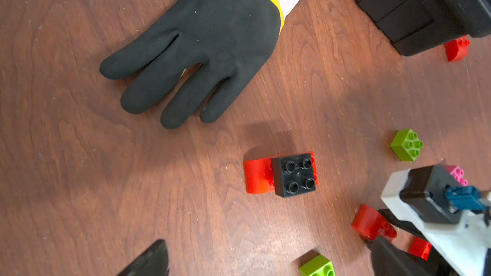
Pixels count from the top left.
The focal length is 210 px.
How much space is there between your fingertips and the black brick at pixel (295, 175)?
Approximately 0.087 metres.

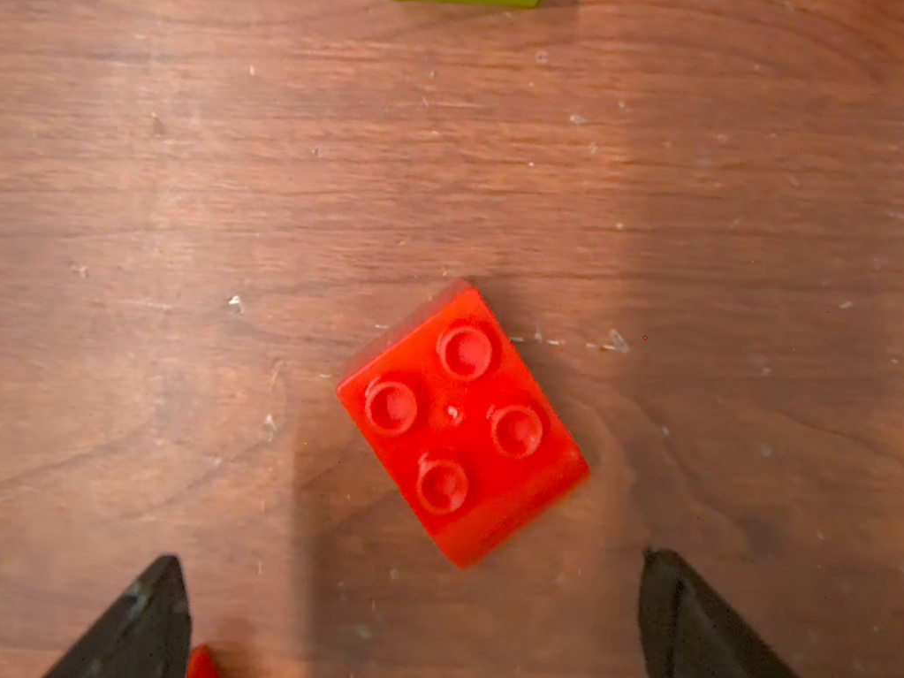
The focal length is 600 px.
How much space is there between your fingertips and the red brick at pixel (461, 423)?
Approximately 0.026 metres.

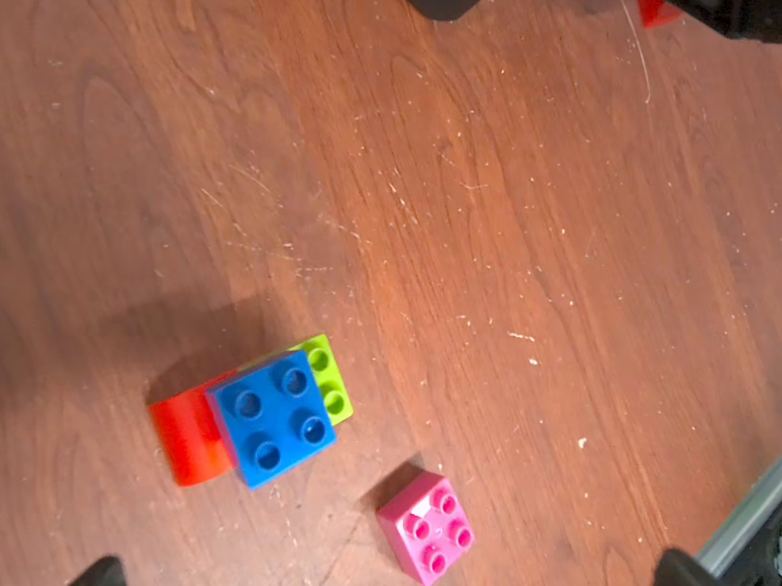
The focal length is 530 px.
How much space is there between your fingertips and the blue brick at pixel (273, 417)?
Approximately 0.085 metres.

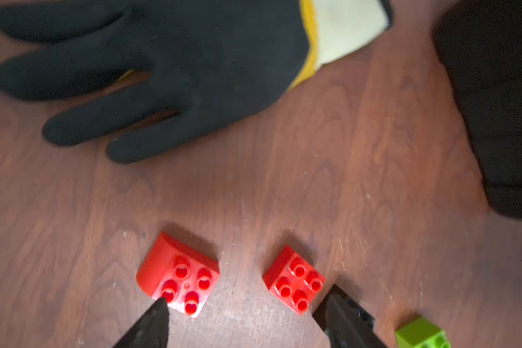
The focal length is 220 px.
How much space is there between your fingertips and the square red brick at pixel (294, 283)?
Approximately 0.069 metres.

